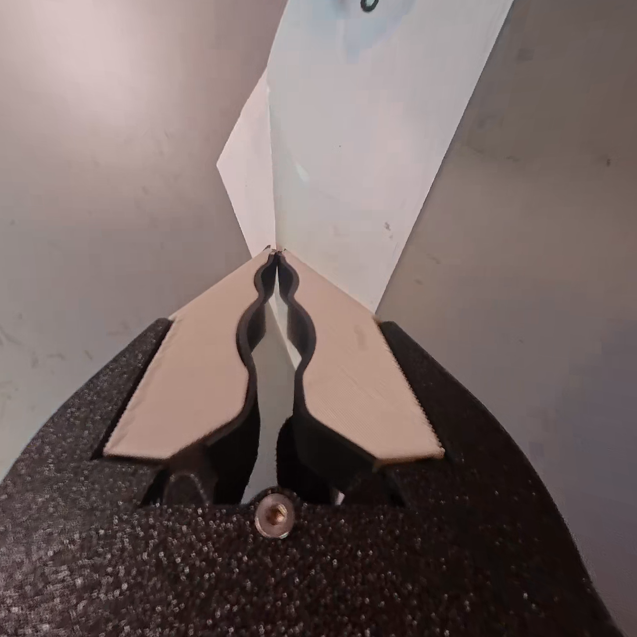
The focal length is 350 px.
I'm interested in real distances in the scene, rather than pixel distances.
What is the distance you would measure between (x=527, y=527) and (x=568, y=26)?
10.39 inches

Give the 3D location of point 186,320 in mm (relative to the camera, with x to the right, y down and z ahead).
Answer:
(-37, 0, 94)

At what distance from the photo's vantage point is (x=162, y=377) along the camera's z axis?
0.254 ft

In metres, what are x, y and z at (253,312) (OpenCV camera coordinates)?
(-0.020, -0.002, 0.100)

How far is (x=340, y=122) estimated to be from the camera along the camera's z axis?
187mm

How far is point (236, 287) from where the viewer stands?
0.108 metres

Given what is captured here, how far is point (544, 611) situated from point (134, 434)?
0.217ft

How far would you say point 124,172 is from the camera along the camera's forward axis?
174 millimetres

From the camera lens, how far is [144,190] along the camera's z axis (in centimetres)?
17.4

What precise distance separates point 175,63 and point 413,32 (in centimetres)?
13.5

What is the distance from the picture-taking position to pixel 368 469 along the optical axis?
6.8 centimetres

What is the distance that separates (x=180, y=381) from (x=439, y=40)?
230 millimetres

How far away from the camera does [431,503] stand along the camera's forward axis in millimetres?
62

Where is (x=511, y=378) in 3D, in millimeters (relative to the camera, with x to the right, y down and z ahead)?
(90, 28, 183)

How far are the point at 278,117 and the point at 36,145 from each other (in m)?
0.134

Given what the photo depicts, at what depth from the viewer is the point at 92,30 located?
6.99 inches

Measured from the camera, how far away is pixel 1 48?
17.2cm
